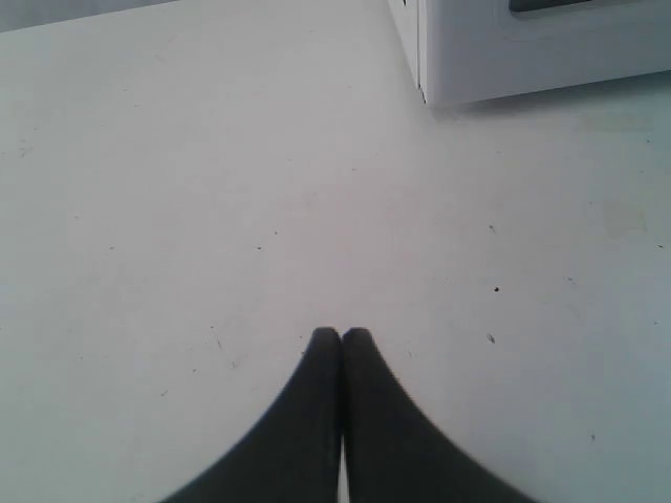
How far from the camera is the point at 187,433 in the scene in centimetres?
25.3

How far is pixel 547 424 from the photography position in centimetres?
23.6

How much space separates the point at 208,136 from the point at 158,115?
72mm

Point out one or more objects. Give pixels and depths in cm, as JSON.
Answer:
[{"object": "microwave", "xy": [524, 53], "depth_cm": 39.9}]

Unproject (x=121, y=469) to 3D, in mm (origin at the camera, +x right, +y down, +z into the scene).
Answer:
(-100, 114, 245)

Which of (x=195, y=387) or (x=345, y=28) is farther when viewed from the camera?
(x=345, y=28)

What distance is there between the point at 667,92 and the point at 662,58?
28mm

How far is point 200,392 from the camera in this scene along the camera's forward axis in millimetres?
267

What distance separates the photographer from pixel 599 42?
0.399m

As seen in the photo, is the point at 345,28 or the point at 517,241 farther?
the point at 345,28

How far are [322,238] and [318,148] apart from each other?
106mm

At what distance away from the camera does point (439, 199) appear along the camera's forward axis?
1.191 ft

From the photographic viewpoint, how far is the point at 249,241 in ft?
1.163

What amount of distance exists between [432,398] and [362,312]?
66 millimetres

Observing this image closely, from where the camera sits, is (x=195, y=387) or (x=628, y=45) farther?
(x=628, y=45)

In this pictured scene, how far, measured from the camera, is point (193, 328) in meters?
0.302

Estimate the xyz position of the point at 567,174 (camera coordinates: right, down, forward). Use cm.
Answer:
(16.4, -3.8, 36.5)

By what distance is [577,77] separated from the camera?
41.5cm
